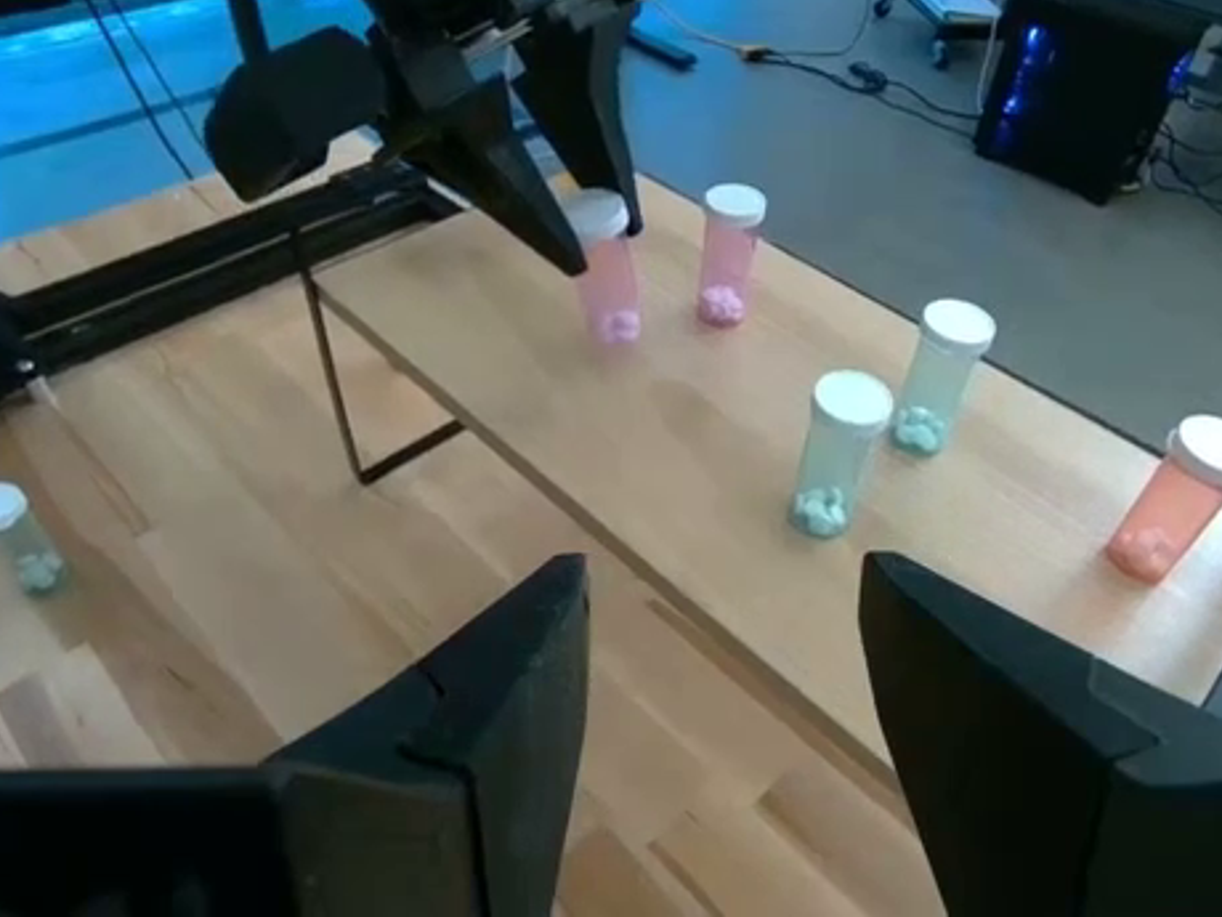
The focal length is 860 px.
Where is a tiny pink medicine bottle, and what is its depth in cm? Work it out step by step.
Position in the image: (1215, 455)
Edges: (1153, 473), (1209, 523)
Span in pixels = √((1209 − 1153)² + (523 − 473)²) = 75 px
True span ≈ 2.4 cm
Depth = focal length × true span / span in pixels = 860 × 2.4 / 75 = 27.5 cm
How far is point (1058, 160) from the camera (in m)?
2.622
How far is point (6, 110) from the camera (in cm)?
266.9
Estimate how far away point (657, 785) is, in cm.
40.3
